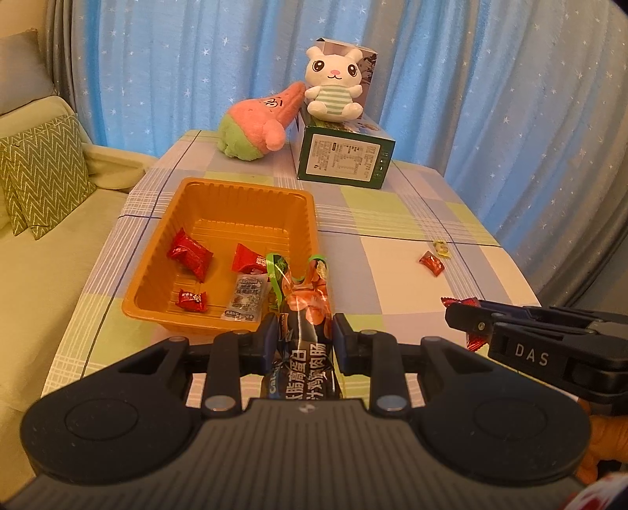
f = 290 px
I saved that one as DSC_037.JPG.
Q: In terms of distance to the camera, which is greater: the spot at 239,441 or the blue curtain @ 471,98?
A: the blue curtain @ 471,98
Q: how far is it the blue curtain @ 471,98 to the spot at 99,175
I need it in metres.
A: 1.458 metres
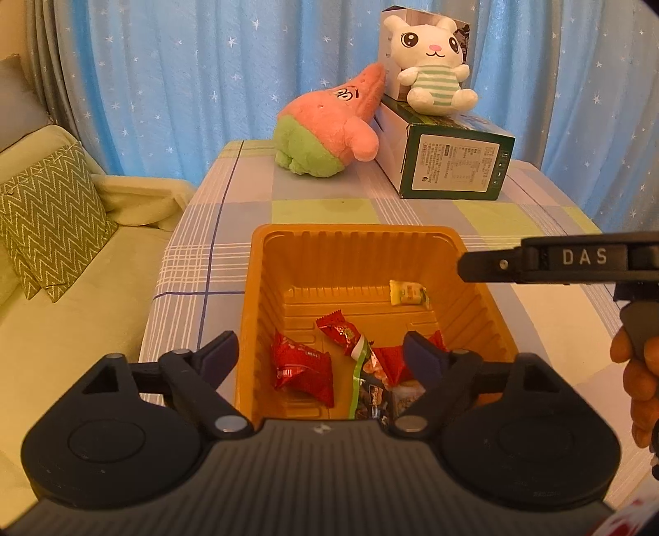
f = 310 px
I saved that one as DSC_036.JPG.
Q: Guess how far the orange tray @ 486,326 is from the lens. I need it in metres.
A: 0.234 metres
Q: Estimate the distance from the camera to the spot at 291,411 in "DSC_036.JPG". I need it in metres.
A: 0.229 metres
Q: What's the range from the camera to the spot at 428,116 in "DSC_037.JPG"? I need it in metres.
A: 0.841 metres
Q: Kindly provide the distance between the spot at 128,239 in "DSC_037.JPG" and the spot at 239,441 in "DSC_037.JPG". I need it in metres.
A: 0.451 metres
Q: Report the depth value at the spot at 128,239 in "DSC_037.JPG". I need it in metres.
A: 0.405 metres
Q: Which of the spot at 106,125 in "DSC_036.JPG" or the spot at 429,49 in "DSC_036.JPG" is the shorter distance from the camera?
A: the spot at 429,49 in "DSC_036.JPG"
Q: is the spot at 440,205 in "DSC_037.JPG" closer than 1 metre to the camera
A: yes
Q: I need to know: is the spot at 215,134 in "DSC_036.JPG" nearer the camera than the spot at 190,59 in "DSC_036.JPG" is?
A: no
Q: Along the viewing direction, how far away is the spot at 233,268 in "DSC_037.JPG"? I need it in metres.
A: 0.375 metres
